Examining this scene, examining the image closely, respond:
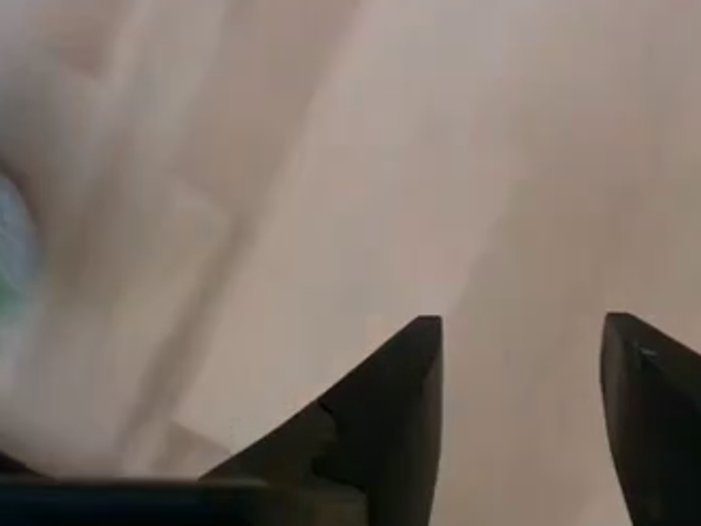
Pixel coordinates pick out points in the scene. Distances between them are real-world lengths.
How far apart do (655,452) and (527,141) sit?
22.7 cm

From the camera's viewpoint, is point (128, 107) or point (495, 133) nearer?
point (495, 133)

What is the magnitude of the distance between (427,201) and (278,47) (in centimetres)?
9.3

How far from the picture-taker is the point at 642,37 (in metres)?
0.273

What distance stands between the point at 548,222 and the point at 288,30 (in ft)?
0.461

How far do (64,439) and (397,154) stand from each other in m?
0.208

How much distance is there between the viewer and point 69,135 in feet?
1.069

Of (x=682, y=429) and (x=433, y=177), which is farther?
(x=433, y=177)

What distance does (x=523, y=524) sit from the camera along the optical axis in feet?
1.039

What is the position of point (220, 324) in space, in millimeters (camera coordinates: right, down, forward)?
(-58, 28, 327)

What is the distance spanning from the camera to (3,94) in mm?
328

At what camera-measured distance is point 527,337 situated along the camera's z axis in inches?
11.92

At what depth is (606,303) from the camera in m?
0.294

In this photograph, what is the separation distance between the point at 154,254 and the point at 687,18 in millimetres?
255

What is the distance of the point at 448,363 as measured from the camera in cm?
31.0

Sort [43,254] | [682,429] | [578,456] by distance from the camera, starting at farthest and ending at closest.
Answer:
1. [43,254]
2. [578,456]
3. [682,429]

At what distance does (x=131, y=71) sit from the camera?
316mm

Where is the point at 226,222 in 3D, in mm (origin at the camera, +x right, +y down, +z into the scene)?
(-54, -19, 319)

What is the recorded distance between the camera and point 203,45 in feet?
1.012

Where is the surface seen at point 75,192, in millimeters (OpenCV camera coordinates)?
(-123, -32, 329)

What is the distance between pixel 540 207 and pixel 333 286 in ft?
0.323

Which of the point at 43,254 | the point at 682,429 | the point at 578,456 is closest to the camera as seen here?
the point at 682,429
